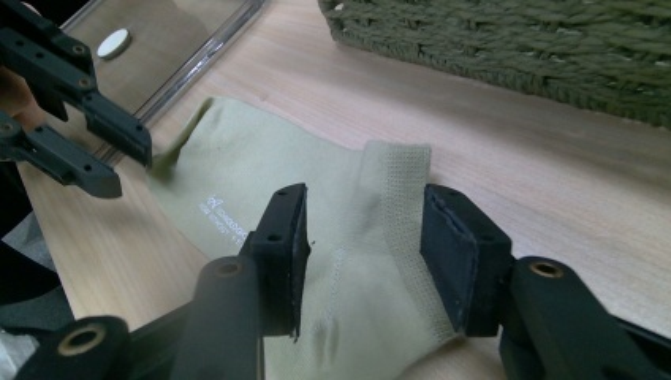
- Which object, the point at (x=385, y=249) or the sock at (x=261, y=170), has more distance to the camera? Answer in a sentence.
- The sock at (x=261, y=170) is farther.
- Which object, the point at (x=323, y=201) or the point at (x=334, y=276), has more distance to the camera? Answer in a sentence.
- The point at (x=323, y=201) is farther.
- Which object, the point at (x=426, y=355) or the point at (x=141, y=41), has more distance to the camera? Answer in a sentence.
- The point at (x=141, y=41) is farther.
- Which object, the point at (x=432, y=57) or the point at (x=646, y=304), has more distance to the camera? Answer in a sentence.
- The point at (x=432, y=57) is farther.
